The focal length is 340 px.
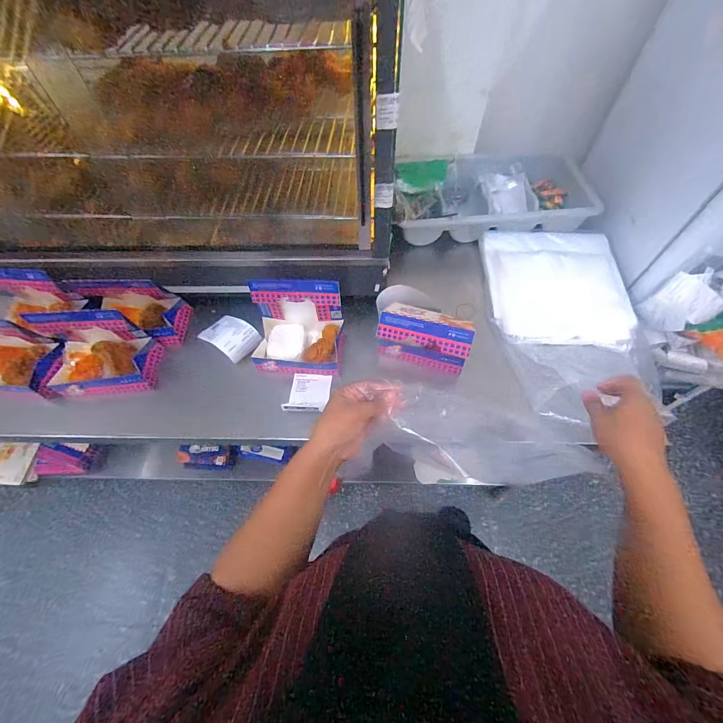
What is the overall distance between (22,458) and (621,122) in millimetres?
2111

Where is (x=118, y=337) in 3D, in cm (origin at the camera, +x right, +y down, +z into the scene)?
(-49.1, -4.9, 68.7)

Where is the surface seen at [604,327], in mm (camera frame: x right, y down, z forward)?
(500, -70, 700)

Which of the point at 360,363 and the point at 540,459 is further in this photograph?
the point at 360,363

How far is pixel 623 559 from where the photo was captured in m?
0.375

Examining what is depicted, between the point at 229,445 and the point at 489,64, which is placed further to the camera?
the point at 229,445

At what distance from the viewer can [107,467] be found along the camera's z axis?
4.176 ft

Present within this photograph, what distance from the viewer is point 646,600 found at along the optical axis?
354 mm

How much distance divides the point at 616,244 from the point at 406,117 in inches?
28.16

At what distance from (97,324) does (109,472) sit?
90.3 cm

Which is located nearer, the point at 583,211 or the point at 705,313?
the point at 705,313

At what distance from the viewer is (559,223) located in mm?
873

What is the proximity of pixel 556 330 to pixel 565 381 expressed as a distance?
0.421 feet

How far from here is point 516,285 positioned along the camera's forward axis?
2.512 ft

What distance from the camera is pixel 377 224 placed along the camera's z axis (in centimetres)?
66.0

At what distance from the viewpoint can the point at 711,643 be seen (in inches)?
12.29

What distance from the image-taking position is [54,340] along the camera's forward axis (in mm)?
691

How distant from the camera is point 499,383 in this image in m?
0.705

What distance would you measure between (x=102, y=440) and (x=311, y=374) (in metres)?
1.051

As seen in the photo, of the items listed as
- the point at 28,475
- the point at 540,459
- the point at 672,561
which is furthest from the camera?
the point at 28,475

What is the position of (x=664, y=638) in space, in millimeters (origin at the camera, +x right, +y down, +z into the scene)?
(299, 274, 336)

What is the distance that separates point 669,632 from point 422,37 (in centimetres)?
123.7

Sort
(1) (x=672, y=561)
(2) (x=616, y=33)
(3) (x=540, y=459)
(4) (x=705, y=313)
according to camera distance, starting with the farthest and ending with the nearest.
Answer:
(2) (x=616, y=33), (4) (x=705, y=313), (3) (x=540, y=459), (1) (x=672, y=561)
